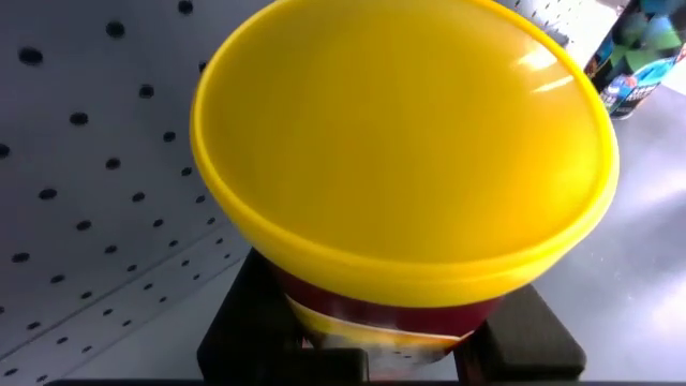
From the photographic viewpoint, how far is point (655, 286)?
26.2 cm

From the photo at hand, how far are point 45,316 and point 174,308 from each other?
73 mm

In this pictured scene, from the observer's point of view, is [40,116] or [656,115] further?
[656,115]

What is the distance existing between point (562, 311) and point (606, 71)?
242 mm

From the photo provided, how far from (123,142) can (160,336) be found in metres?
0.144

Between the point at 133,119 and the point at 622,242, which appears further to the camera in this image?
the point at 622,242

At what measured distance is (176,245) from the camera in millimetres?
227

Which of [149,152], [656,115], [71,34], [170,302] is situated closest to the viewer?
[71,34]

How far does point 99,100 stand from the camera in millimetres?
150

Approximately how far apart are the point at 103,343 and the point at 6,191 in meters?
0.133

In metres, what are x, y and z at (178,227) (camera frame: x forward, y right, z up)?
(0.220, -0.106, -0.019)

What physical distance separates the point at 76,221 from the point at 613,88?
448mm

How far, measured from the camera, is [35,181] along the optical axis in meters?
0.152

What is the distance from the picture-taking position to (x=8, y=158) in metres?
0.141

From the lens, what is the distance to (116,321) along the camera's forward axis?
23.0 centimetres

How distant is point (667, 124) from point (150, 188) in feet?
1.660

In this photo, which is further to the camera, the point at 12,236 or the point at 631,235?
the point at 631,235

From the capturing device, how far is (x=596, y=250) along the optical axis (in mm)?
281

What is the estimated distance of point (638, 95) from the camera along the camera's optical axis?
341mm

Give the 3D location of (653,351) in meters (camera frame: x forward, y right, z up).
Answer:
(0.232, 0.205, -0.102)

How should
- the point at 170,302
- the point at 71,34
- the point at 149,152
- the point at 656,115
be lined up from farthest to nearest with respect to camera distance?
the point at 656,115
the point at 170,302
the point at 149,152
the point at 71,34

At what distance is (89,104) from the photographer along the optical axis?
0.149 m

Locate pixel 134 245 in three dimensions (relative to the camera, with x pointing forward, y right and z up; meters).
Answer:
(0.206, -0.126, -0.028)
